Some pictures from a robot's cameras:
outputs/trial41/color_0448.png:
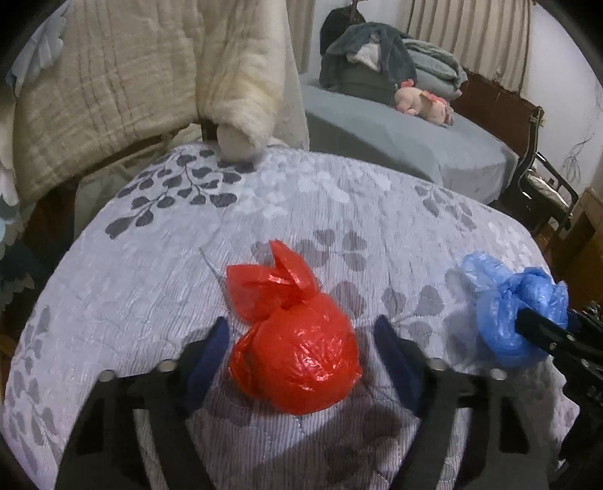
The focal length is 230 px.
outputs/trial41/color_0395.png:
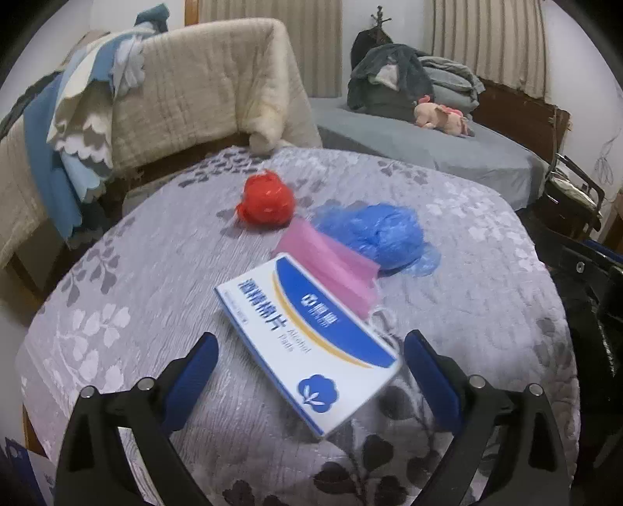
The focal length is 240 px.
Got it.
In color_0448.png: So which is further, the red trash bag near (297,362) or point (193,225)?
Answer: That's point (193,225).
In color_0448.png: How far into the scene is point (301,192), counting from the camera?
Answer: About 20.5 cm from the camera.
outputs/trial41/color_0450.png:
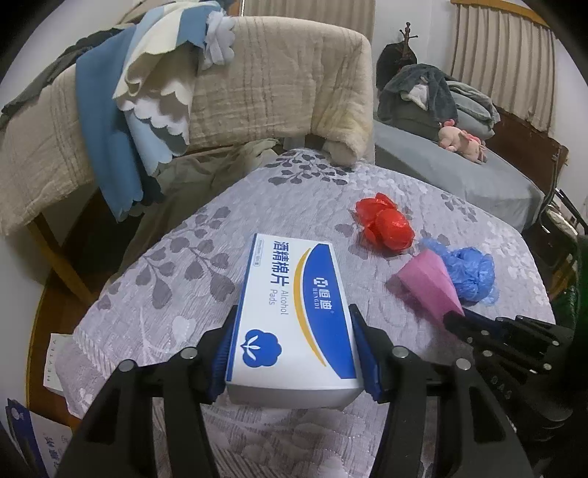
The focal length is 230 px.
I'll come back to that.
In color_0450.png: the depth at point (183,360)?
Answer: About 6.8 cm from the camera.
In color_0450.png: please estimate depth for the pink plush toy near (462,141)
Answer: It's 84.3 cm away.
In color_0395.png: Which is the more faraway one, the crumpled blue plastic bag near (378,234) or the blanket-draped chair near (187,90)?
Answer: Looks like the blanket-draped chair.
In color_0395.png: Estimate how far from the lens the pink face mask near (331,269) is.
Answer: 15.2 cm from the camera.
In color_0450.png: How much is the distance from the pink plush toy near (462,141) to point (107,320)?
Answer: They're about 143.6 cm apart.
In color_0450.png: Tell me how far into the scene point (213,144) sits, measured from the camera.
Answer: Depth: 38.1 cm.
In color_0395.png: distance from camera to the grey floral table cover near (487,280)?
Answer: Roughly 17.8 cm from the viewpoint.
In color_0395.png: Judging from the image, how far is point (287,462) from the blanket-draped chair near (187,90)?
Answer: Looks like 52.3 cm.
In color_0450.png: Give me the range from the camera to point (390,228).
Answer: Somewhere near 21.4 cm.
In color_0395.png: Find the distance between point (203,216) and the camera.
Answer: Approximately 24.7 cm.
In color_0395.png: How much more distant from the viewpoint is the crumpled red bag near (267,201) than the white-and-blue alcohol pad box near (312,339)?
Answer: Estimated 9.5 cm.
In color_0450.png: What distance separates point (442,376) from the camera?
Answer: I'd say 6.1 cm.
